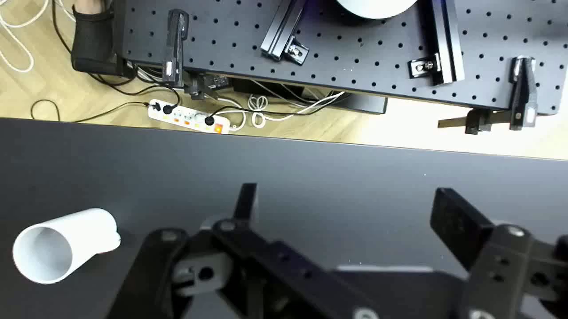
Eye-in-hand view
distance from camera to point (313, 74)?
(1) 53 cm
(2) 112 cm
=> 1
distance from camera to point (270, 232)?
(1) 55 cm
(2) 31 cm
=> 1
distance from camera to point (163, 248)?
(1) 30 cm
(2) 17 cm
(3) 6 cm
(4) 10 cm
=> 4
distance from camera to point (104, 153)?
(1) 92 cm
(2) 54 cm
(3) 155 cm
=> 2
